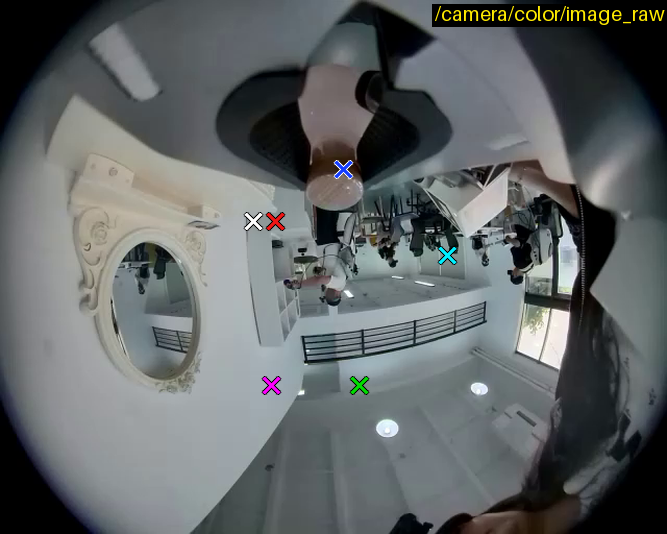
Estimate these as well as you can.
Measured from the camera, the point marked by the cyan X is 5.31 meters away.
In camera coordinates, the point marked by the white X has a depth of 1.38 meters.
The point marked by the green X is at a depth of 4.08 meters.
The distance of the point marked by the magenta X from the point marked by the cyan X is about 6.66 meters.
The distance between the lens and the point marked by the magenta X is 1.49 meters.
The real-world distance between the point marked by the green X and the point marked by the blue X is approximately 5.43 meters.
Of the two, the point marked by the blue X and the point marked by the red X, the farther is the point marked by the red X.
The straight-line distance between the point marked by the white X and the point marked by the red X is 0.22 meters.
